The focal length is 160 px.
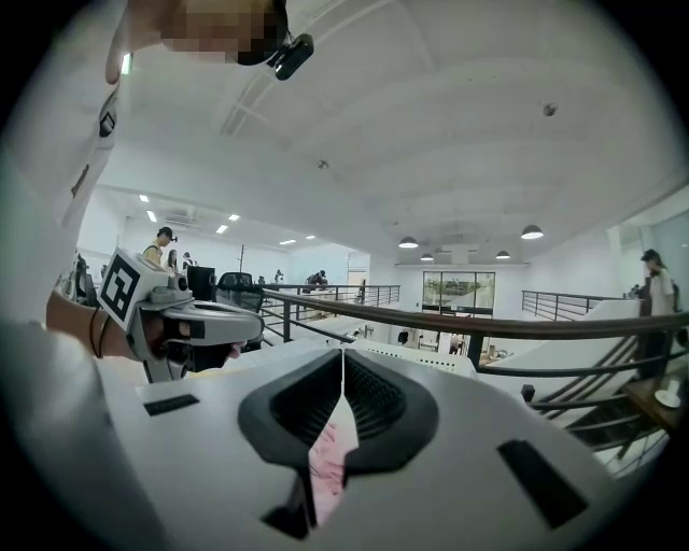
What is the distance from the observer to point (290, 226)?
3217mm

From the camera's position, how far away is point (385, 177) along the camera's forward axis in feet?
11.18

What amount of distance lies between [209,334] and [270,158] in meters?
3.46

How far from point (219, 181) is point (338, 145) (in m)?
2.17

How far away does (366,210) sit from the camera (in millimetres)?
4904

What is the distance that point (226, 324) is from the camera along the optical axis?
13.7 centimetres

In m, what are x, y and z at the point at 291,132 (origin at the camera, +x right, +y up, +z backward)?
(-0.934, 2.386, -2.212)

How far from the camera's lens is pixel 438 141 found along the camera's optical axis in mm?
2144

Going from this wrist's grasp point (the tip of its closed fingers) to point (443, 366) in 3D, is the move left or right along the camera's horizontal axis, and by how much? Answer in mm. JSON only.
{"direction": "right", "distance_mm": 300}

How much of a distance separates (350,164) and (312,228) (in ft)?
5.46

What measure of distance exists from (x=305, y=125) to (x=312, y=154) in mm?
734

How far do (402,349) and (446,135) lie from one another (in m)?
3.31

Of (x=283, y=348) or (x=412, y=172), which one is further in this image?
(x=412, y=172)

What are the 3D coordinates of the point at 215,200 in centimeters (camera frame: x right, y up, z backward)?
(-206.4, 112.0, -205.1)

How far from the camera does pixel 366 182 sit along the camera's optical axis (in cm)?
370.0

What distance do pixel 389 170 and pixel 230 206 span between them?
126.89 inches

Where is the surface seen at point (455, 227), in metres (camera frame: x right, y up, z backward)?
(3.940, 1.543, -5.009)

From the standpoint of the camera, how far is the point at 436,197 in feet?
12.38

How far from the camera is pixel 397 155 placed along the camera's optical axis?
8.839 feet

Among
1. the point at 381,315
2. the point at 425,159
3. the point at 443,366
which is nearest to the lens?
the point at 443,366

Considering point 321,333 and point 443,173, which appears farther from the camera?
point 443,173

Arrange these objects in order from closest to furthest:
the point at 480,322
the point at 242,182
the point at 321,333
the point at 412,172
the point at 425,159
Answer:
1. the point at 480,322
2. the point at 321,333
3. the point at 242,182
4. the point at 425,159
5. the point at 412,172

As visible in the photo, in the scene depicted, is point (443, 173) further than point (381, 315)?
Yes

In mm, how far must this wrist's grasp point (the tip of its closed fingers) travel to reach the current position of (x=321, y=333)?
1094

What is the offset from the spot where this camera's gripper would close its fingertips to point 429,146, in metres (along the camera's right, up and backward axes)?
(1.533, 2.317, -2.218)

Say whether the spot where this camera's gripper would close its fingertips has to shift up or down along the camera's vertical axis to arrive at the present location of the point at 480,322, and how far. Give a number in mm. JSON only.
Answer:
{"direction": "down", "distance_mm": 175}

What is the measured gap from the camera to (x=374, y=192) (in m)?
4.08
